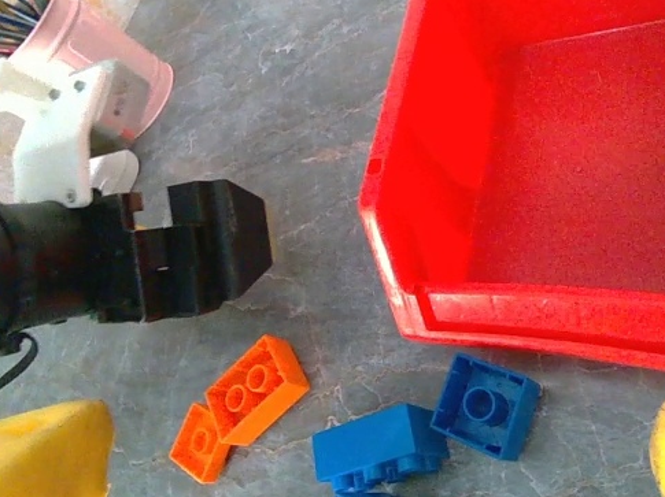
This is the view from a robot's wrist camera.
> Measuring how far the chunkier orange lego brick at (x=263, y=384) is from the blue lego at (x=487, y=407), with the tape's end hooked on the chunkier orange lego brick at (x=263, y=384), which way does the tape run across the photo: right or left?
right
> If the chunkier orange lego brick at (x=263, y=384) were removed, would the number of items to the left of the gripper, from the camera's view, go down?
yes
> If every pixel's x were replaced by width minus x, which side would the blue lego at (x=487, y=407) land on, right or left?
left
